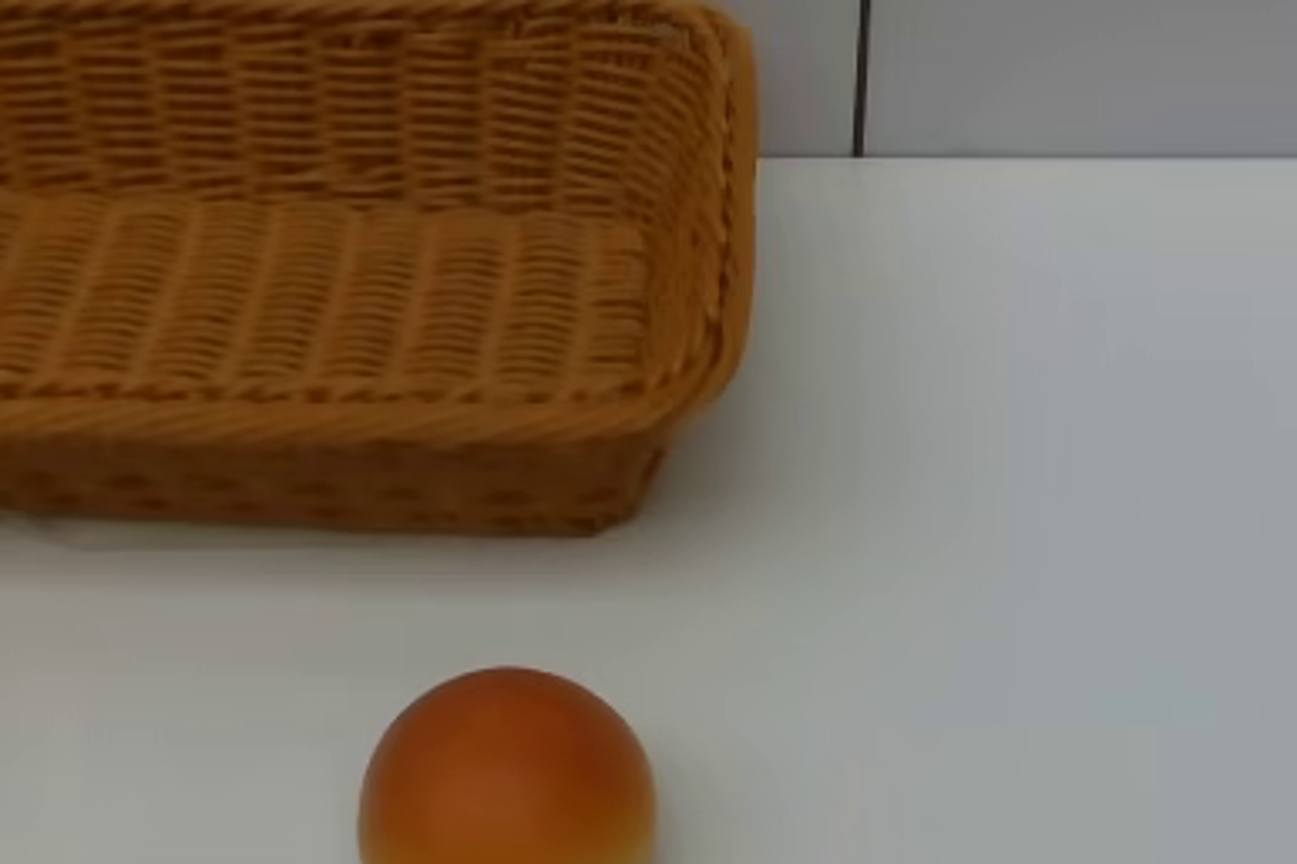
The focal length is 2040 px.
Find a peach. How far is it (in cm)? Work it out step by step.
Position in the image: (505, 815)
Opposite edges: (361, 816), (656, 816)
Size in pixels = 656 − 361 = 295 px
Real size ≈ 6.1 cm
Depth = focal length × real size / size in pixels = 2040 × 6.1 / 295 = 42.2 cm
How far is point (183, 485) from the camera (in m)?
0.519
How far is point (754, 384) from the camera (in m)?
0.584
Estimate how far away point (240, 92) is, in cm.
59.2
